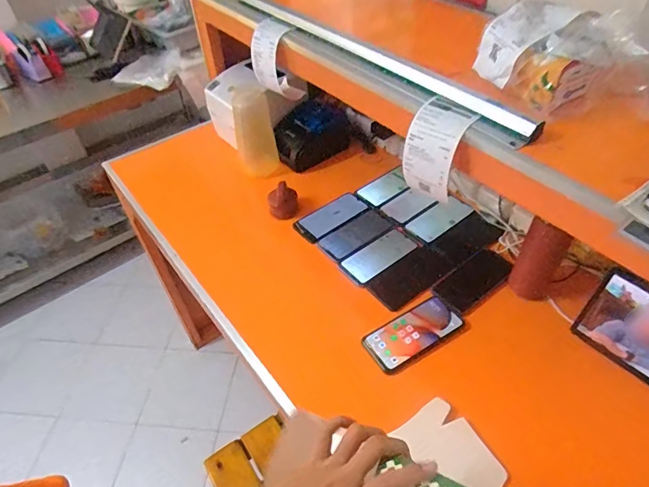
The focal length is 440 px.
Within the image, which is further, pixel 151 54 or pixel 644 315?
pixel 151 54

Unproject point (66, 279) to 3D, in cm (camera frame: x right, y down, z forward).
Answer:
(-105.7, 14.8, 180.5)

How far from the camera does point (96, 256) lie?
5.985ft

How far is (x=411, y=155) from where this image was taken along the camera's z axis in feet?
2.06

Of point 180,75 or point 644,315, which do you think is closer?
point 644,315

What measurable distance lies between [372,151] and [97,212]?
50.72 inches

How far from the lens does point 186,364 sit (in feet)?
5.21

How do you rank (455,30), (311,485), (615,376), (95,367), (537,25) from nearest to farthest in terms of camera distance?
(311,485) < (537,25) < (615,376) < (455,30) < (95,367)

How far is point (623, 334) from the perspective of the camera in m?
0.66

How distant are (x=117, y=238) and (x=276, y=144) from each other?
1.11 meters

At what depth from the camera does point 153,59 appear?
151.8cm

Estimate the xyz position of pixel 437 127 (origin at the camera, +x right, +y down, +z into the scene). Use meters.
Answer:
(0.150, -0.155, 0.589)

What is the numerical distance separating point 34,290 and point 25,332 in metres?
0.17

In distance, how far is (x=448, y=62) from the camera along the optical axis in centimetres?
90.6

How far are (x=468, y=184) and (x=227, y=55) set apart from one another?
0.65 m

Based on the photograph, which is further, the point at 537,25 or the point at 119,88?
the point at 119,88

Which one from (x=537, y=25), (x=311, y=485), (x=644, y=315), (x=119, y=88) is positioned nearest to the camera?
(x=311, y=485)

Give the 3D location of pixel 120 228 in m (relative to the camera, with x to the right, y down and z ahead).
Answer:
(-0.850, -0.062, 1.841)

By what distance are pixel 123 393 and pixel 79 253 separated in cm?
63.3

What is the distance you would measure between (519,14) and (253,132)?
0.61 m

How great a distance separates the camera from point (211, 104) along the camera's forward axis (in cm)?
114.1

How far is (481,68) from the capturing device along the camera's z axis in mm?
623

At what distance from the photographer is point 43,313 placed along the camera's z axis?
5.784 feet
